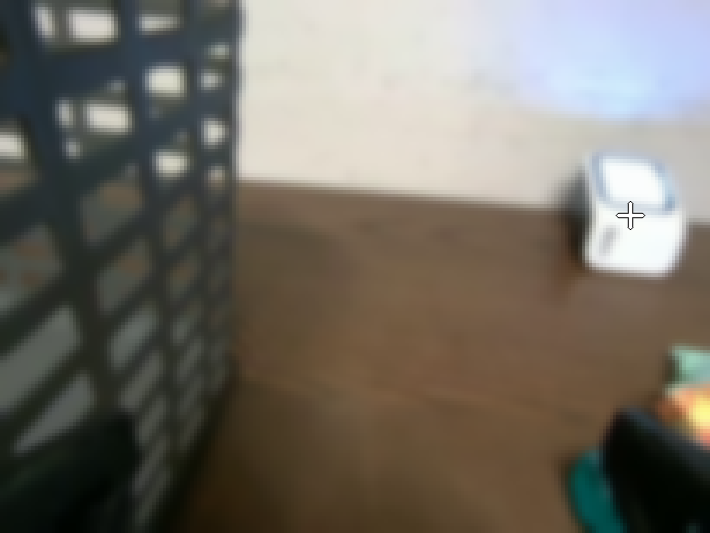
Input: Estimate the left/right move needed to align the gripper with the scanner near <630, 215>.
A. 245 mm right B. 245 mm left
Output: A
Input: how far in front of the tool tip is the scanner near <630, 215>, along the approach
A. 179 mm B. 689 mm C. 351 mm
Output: C
